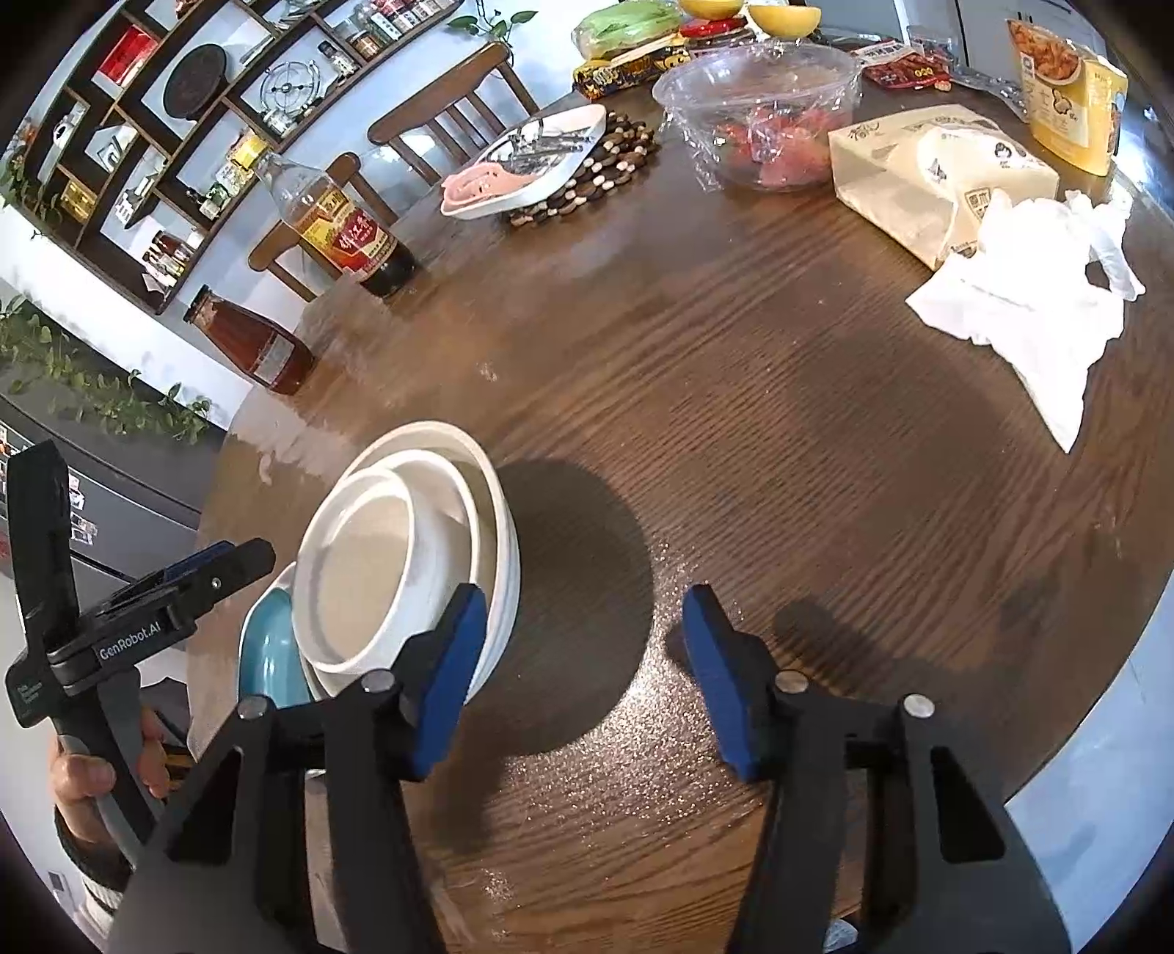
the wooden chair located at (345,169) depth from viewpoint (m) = 0.855
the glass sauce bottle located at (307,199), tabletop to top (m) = 0.193
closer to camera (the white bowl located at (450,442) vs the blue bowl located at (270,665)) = white bowl
